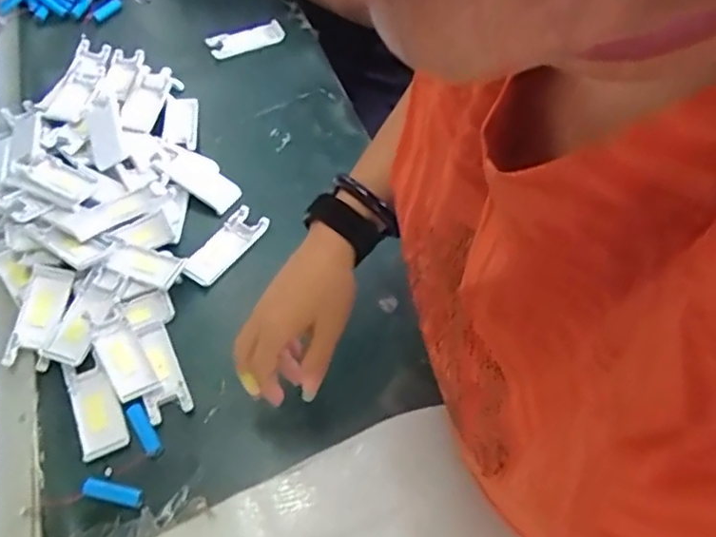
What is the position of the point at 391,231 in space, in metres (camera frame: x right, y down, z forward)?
(0.026, -0.029, 0.495)

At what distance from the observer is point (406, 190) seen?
1.249 ft

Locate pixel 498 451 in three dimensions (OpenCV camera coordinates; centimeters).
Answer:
(6.4, 8.4, 28.8)

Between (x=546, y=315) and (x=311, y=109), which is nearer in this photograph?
(x=546, y=315)

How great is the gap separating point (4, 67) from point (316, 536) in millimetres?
765

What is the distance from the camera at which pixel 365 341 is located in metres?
0.617

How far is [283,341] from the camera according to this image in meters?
0.476

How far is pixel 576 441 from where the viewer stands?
202 mm

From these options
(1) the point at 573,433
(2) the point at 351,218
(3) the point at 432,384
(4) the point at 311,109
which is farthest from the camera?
(4) the point at 311,109

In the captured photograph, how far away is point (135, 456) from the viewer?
0.523 metres

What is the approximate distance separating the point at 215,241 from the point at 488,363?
1.429ft

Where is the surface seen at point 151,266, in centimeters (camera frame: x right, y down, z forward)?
(-21.6, -0.2, 64.6)

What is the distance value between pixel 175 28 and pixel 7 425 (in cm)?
60.3

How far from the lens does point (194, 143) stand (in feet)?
2.449

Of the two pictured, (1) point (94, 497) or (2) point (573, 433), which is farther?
(1) point (94, 497)

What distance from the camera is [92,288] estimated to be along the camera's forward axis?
608 mm

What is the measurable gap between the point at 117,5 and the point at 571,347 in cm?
93.6

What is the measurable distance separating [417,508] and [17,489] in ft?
1.088

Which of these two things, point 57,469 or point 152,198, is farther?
point 152,198

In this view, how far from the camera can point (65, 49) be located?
0.845 m

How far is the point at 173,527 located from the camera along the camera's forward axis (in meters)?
0.486

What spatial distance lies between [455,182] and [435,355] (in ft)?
0.334

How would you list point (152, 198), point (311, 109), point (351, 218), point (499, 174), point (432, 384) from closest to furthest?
point (499, 174), point (351, 218), point (432, 384), point (152, 198), point (311, 109)
